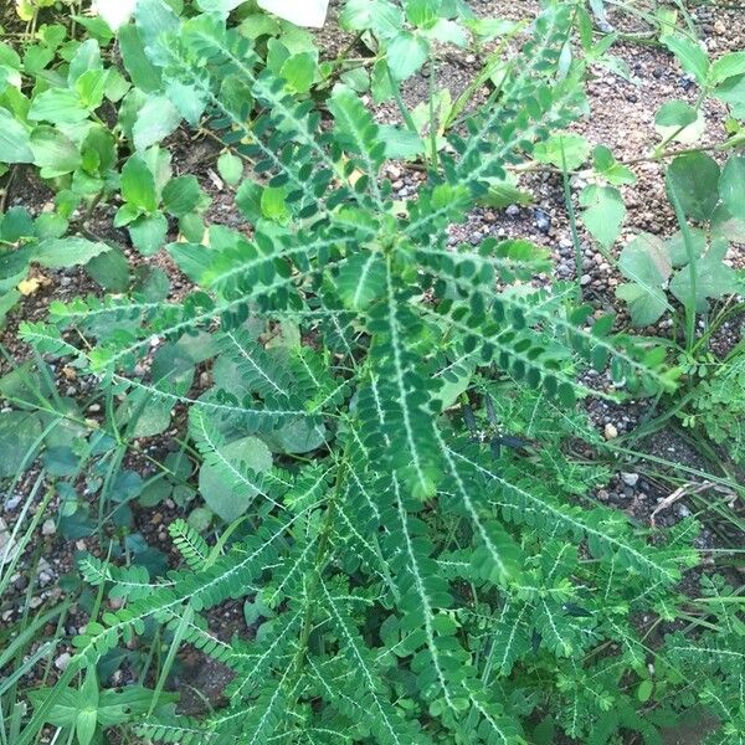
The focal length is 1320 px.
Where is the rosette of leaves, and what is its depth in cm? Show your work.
Pixel: (158, 200)
Edge pixels: (140, 153), (164, 242)
Size in pixels = √((164 - 140)² + (242 - 153)²) = 92 px
Actual size ≈ 4.8 cm
Distance = focal length × actual size / size in pixels = 1320 × 4.8 / 92 = 68.9 cm
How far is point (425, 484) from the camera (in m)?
0.457
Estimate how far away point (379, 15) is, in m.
0.681
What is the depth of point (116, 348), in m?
0.511
